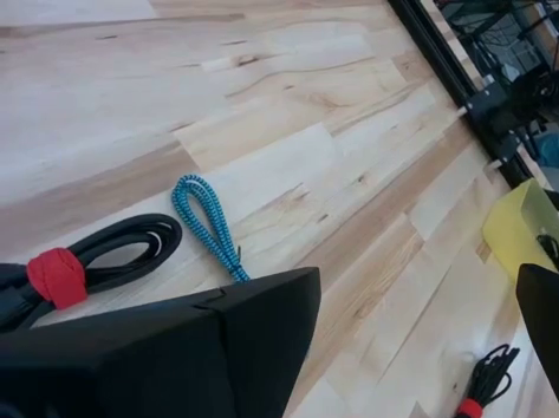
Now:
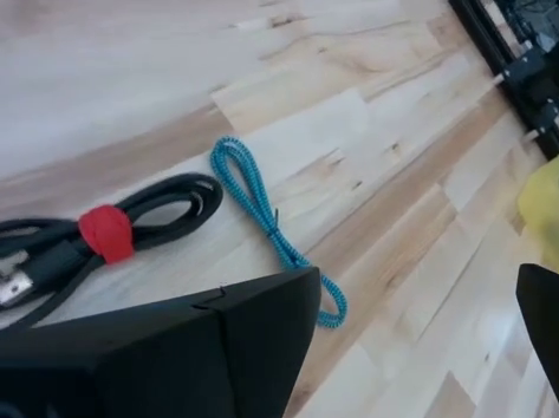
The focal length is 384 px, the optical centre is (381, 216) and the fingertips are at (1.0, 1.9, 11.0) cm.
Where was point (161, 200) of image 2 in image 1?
[117, 241]
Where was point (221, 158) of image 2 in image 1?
[183, 196]
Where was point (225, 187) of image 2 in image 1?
[186, 225]
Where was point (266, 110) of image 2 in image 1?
[231, 147]
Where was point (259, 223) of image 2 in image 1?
[221, 261]
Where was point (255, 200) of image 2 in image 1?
[218, 237]
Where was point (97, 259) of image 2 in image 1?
[46, 305]
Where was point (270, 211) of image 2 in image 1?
[232, 248]
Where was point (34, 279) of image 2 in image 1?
out of view
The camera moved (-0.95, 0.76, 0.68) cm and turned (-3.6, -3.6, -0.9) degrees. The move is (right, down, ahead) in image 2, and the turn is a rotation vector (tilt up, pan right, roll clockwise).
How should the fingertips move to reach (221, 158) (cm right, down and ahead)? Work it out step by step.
Same point in image 1: (183, 196)
Lens distortion: small
With the camera's turn undone = (183, 196) rotated by (3.6, 3.6, 0.9) degrees = (212, 170)
Shift in y = 170 − 158 = 12 px
Pixels from centre = 170 − 216 = -46 px
Depth = (focal length × move down − pixels from centre × move ahead) / shift = (384 × 0.76 − (-46) × 0.68) / 12 = (291.84 − (-31.28)) / 12 = 323.12 / 12 = 26.9 cm
Right of the camera = (x − centre x) × depth / focal length = (221 − 381) × 26.9 / 384 = -11.2 cm
Down from the camera = (y − centre y) × depth / focal length = (158 − 216) × 26.9 / 384 = -4.1 cm
From the fingertips = (right, down, depth) − fingertips = (-11.2, -4.1, 26.9) − (1.0, 1.9, 11.0) = (-12.2, -6.0, 15.9) cm
Between the fingers? no
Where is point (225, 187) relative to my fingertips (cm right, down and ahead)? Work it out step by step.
Same point in image 1: (186, 225)
Lens distortion: small
With the camera's turn undone = (186, 225) rotated by (3.6, 3.6, 0.9) degrees = (215, 198)
Shift in y = 198 − 187 = 11 px
Pixels from centre = 198 − 216 = -18 px
Depth = (focal length × move down − pixels from centre × move ahead) / shift = (384 × 0.76 − (-18) × 0.68) / 11 = (291.84 − (-12.24)) / 11 = 304.08 / 11 = 27.6 cm
Right of the camera = (x − centre x) × depth / focal length = (225 − 381) × 27.6 / 384 = -11.2 cm
Down from the camera = (y − centre y) × depth / focal length = (187 − 216) × 27.6 / 384 = -2.1 cm
From the fingertips = (right, down, depth) − fingertips = (-11.2, -2.1, 27.6) − (1.0, 1.9, 11.0) = (-12.2, -4.0, 16.6) cm
Between the fingers? no
